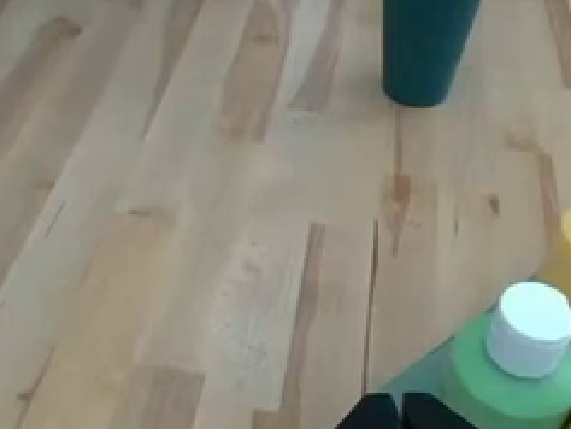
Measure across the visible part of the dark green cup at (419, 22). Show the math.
Actual size ≈ 6.6 cm
Opposite edges: (384, 22), (473, 22)
Apparent size = 473 − 384 = 89 px
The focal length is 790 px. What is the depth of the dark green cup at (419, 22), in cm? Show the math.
Depth = focal length × actual size / apparent size = 790 × 6.6 / 89 = 58.6 cm
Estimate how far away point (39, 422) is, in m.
0.41
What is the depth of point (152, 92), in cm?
61.3
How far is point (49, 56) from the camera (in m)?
0.64
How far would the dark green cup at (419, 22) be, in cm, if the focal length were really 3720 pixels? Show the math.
Depth = focal length × actual size / apparent size = 3720 × 6.6 / 89 = 275.9 cm
